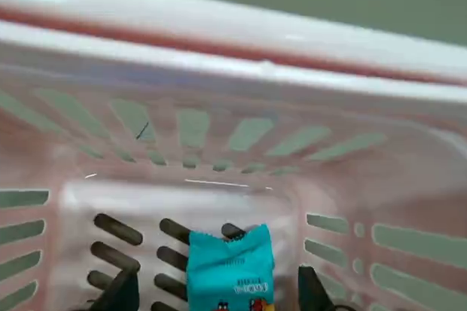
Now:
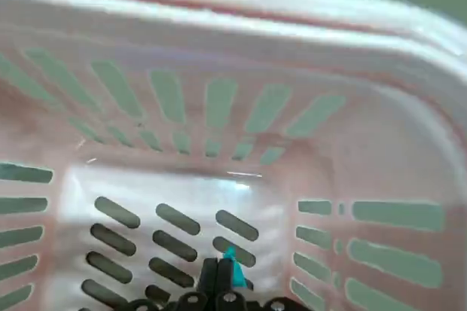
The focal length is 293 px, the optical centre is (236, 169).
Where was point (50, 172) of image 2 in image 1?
[48, 191]
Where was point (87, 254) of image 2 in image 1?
[89, 273]
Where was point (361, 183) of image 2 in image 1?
[382, 209]
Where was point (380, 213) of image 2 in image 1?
[405, 243]
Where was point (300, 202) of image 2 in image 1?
[310, 216]
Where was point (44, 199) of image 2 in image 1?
[42, 220]
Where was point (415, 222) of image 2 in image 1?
[448, 260]
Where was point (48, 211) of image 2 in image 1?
[47, 232]
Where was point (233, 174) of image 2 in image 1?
[237, 186]
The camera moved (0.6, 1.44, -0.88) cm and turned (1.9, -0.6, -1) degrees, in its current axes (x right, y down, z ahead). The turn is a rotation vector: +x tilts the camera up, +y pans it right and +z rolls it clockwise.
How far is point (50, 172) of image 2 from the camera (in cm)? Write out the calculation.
Same point in image 1: (48, 191)
Lens distortion: small
Corrected for the turn = (48, 191) rotated by (-1.9, 0.6, 1) degrees = (51, 197)
Parallax in y = 197 − 172 = 25 px
Pixels from centre = 197 − 169 = 28 px
Depth = (focal length × move down − pixels from centre × move ahead) / parallax = (293 × 1.44 − 28 × (-0.88)) / 25 = (421.92 − (-24.64)) / 25 = 446.56 / 25 = 17.9 cm
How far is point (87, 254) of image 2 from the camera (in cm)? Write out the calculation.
Same point in image 1: (89, 273)
Lens distortion: small
Corrected for the turn = (89, 273) rotated by (-1.9, 0.6, 1) degrees = (89, 281)
Parallax in y = 281 − 254 = 27 px
Pixels from centre = 281 − 169 = 112 px
Depth = (focal length × move down − pixels from centre × move ahead) / parallax = (293 × 1.44 − 112 × (-0.88)) / 27 = (421.92 − (-98.56)) / 27 = 520.48 / 27 = 19.3 cm
